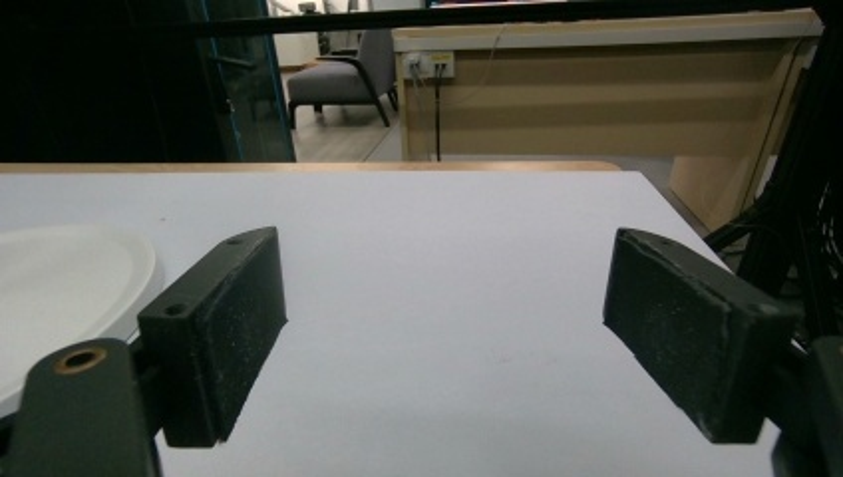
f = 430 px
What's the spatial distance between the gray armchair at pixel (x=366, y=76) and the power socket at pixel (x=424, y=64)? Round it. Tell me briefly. Approximately 72 inches.
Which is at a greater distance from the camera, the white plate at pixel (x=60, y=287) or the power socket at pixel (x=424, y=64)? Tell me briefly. My answer is the power socket.
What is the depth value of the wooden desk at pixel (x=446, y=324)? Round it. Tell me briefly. Estimated at 8 inches.
